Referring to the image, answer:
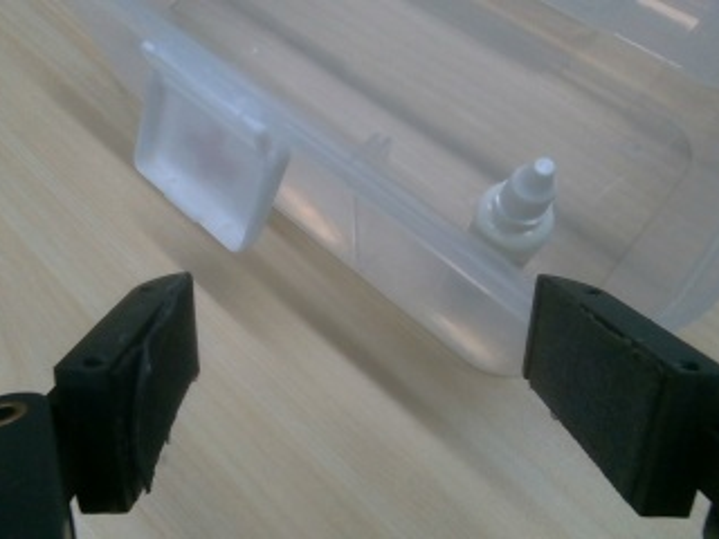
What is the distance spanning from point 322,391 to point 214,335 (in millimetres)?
58

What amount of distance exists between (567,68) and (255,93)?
0.692 ft

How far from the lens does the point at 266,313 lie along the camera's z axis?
23.4 centimetres

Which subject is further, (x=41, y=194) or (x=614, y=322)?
(x=41, y=194)

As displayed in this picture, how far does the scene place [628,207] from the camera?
0.847 feet

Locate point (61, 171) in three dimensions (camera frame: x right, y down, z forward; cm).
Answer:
(-16.9, -5.6, 26.2)

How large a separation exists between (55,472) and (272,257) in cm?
19.6

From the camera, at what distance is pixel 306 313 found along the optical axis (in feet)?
0.768

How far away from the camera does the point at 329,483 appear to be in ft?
0.676

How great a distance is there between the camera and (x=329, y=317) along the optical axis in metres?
0.233

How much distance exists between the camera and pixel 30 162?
26.4 centimetres

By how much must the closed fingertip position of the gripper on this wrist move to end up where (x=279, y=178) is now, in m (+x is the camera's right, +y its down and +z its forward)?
(-0.027, -0.038, 0.057)

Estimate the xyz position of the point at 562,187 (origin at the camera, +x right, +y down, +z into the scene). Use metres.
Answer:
(0.104, -0.042, 0.262)

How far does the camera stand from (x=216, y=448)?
0.210 m

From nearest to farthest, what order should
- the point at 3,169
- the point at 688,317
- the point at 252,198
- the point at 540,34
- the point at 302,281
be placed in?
1. the point at 688,317
2. the point at 252,198
3. the point at 302,281
4. the point at 3,169
5. the point at 540,34

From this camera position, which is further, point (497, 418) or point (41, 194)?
point (41, 194)

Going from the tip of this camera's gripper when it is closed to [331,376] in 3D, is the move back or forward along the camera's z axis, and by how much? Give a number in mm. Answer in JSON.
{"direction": "forward", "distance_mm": 110}

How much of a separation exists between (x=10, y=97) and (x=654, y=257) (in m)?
0.373

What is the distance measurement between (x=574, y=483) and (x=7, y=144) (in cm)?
34.2

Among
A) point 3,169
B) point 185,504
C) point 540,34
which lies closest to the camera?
point 185,504

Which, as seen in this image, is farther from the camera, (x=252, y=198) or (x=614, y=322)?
(x=252, y=198)

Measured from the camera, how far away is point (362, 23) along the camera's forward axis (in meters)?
0.303

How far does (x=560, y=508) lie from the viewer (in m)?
0.206

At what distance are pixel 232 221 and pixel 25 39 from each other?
0.243 m

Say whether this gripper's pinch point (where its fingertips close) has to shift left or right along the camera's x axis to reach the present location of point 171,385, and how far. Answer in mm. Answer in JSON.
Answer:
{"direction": "left", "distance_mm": 31}

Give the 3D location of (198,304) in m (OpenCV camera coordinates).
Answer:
(-0.079, 0.017, 0.235)

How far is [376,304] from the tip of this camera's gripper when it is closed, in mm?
125
